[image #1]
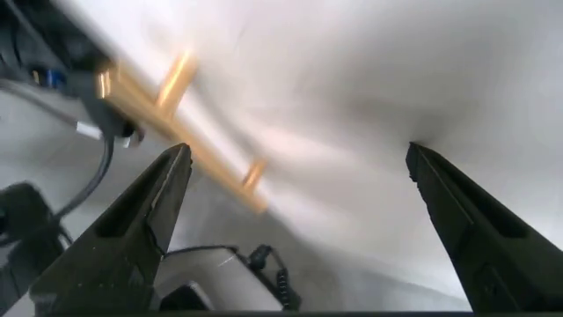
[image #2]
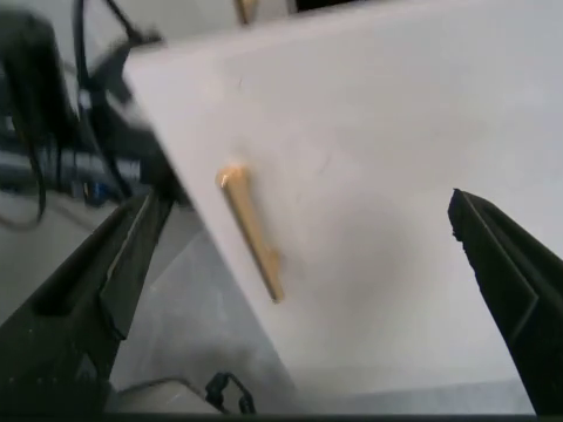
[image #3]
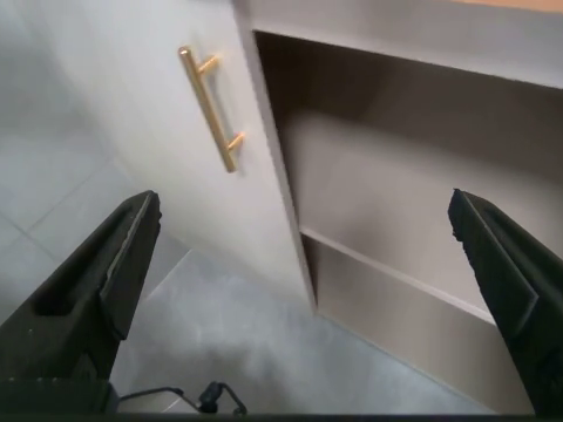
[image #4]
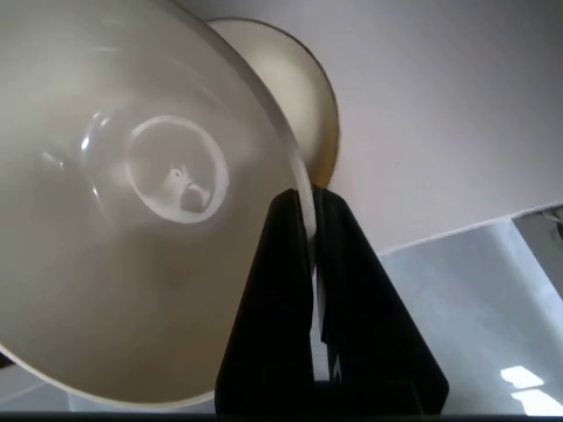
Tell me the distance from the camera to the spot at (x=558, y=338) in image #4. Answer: The spot at (x=558, y=338) in image #4 sits about 21.3 inches away.
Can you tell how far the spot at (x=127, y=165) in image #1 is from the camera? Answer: It's about 29.9 inches away.
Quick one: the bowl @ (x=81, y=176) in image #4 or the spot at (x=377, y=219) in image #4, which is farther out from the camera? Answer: The spot at (x=377, y=219) in image #4 is deeper.
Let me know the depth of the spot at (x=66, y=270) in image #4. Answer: Somewhere near 6.7 inches.
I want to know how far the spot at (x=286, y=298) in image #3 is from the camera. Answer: 31.7 inches or so.
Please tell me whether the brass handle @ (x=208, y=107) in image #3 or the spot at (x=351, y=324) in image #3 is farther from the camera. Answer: The spot at (x=351, y=324) in image #3 is the farther one.
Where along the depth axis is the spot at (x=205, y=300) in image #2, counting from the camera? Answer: It's about 38.9 inches away.
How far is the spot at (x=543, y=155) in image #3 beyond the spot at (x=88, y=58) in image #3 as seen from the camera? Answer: by 3.1 inches
